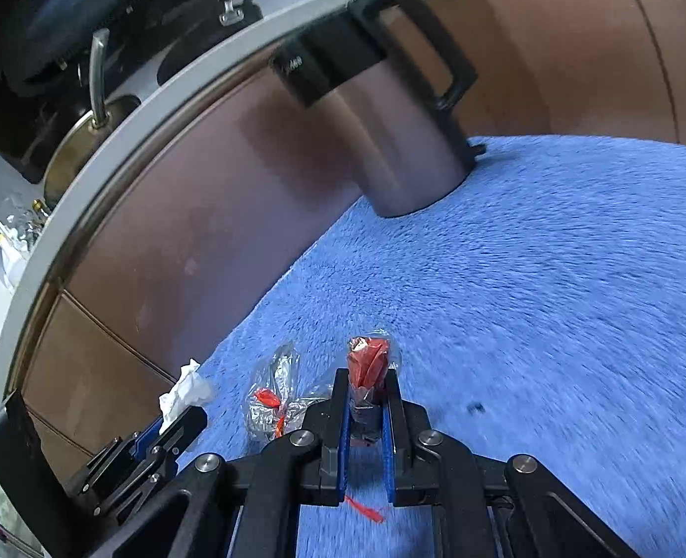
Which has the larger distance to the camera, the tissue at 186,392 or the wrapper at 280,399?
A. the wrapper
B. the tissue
B
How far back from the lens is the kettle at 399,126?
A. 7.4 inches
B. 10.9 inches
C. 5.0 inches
B
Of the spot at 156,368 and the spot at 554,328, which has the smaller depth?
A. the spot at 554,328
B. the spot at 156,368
A
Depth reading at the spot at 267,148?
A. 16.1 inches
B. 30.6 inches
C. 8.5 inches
A
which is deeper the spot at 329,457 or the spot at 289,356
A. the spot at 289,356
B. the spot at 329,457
A
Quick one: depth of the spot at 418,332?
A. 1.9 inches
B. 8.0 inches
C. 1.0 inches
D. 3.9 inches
B
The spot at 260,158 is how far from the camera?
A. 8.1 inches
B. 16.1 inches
B
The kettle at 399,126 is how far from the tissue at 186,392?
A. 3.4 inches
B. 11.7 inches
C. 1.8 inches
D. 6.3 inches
B
